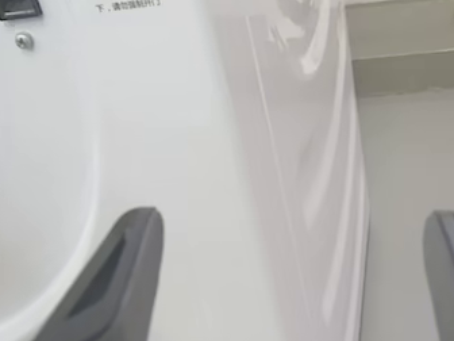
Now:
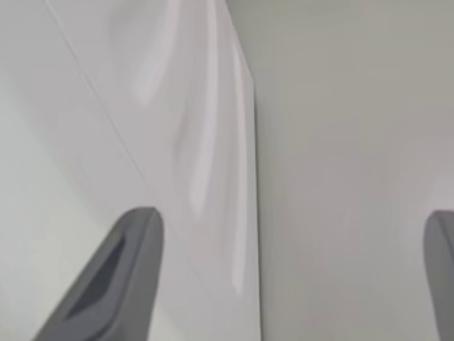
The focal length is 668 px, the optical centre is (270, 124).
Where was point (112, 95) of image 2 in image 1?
[293, 219]
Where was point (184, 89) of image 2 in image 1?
[328, 216]
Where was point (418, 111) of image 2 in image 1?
out of view
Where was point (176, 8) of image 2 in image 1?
[331, 146]
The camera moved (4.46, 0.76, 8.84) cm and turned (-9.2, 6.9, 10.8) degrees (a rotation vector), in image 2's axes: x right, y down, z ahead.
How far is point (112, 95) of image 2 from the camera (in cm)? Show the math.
Match in image 1: (293, 219)
Lens distortion: small
Without the rotation = (293, 219) rotated by (9.2, -6.9, -10.8) degrees = (220, 113)
Disparity in x = 220 − 112 = 108 px
Pixels from centre = 220 − 270 = -50 px
Depth = (focal length × move right − pixels from centre × move ahead) ÷ disparity = (668 × 4.46 − (-50) × 8.84) ÷ 108 = (2979.28 − (-442)) ÷ 108 = 3421.28 ÷ 108 = 31.7 cm
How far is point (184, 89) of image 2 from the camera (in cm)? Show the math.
Match in image 1: (328, 216)
Lens distortion: small
Without the rotation = (328, 216) rotated by (9.2, -6.9, -10.8) degrees = (254, 104)
Disparity in x = 254 − 184 = 70 px
Pixels from centre = 254 − 270 = -16 px
Depth = (focal length × move right − pixels from centre × move ahead) ÷ disparity = (668 × 4.46 − (-16) × 8.84) ÷ 70 = (2979.28 − (-141.44)) ÷ 70 = 3120.72 ÷ 70 = 44.6 cm
